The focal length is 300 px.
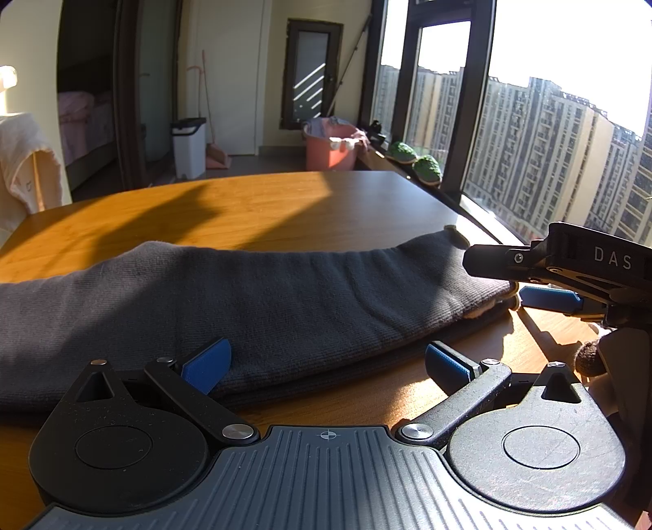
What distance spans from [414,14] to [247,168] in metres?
1.603

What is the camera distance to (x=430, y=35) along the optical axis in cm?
134.8

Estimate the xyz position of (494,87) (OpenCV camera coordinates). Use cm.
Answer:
(72.3, -78.2, 99.1)

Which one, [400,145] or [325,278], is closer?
[325,278]

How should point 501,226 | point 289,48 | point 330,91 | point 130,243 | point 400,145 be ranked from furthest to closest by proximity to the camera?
point 330,91
point 289,48
point 400,145
point 501,226
point 130,243

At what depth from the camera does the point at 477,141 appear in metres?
1.177

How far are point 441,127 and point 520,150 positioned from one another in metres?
0.599

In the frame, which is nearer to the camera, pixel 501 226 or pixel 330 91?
pixel 501 226

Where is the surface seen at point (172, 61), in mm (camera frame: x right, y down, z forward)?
(-1213, -1634, 1743)

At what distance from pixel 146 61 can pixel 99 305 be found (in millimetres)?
2298

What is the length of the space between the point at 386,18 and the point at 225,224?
2.588 m

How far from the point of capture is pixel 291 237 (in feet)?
0.918

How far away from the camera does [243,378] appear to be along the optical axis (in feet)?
0.456

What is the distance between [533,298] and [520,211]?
1.083m

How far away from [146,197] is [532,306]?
1.442ft

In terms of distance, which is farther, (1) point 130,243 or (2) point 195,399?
(1) point 130,243

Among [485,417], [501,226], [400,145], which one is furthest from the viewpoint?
[400,145]

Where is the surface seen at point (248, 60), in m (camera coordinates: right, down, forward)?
(-0.616, -1.640, 1.917)

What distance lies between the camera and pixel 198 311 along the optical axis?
174 mm

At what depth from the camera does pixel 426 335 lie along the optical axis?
0.185 metres

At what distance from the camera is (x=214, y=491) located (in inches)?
1.62

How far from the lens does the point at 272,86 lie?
2140mm

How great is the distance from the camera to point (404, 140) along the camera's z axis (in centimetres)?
183.5
